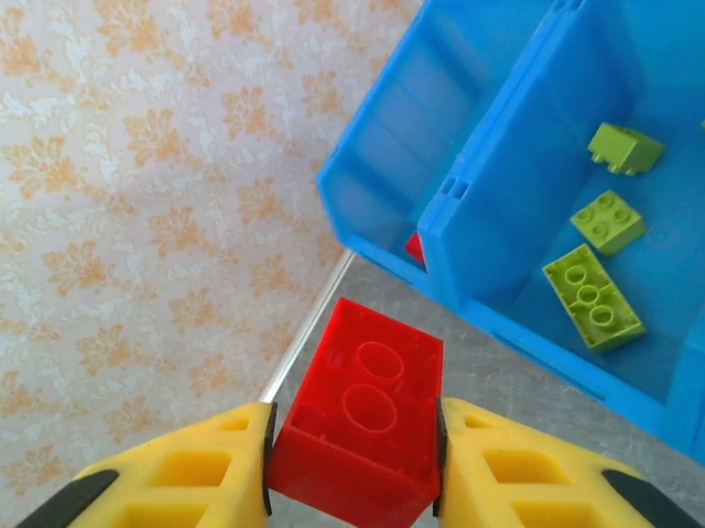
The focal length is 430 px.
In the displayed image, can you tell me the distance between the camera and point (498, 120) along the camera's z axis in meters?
0.26

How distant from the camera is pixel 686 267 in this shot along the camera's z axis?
26.0cm

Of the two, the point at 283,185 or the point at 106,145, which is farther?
the point at 283,185

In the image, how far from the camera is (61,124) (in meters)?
0.36

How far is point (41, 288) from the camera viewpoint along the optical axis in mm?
392

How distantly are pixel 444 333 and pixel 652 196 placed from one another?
0.18m

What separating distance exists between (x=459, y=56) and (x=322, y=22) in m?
0.16

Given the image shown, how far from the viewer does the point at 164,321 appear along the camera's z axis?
468 millimetres

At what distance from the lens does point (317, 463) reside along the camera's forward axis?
83mm

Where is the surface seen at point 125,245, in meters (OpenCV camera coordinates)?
(-0.228, -0.014, 0.422)

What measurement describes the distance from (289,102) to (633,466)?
437mm

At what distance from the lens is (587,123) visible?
29.9 cm

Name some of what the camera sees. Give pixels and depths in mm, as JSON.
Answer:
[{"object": "red brick", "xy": [358, 424], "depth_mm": 88}, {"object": "green toy brick", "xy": [595, 292], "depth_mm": 272}, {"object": "tray", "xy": [485, 220], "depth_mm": 275}]

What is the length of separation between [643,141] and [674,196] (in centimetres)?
4.2

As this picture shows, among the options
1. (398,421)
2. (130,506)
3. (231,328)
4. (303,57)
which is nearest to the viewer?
(130,506)

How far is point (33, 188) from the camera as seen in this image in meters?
0.37

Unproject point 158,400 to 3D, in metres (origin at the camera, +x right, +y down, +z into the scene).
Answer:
(-0.230, 0.162, 0.493)

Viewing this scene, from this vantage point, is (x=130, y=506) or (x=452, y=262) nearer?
(x=130, y=506)
